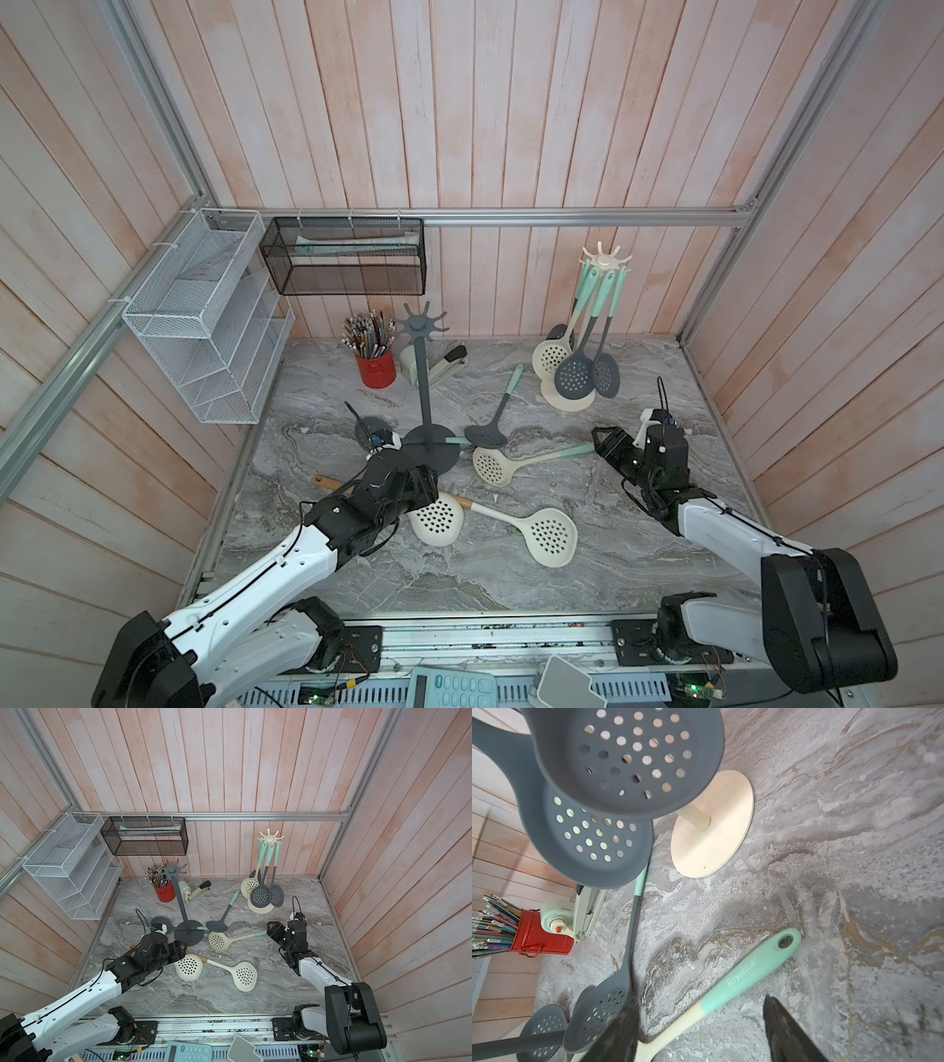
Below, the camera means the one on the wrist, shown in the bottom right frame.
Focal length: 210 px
(1) How far the fingers are from the cream skimmer at (743,975), in centimeters? Reply in plain English.
Solution: The gap from the gripper tips to the cream skimmer at (743,975) is around 8.7 cm.
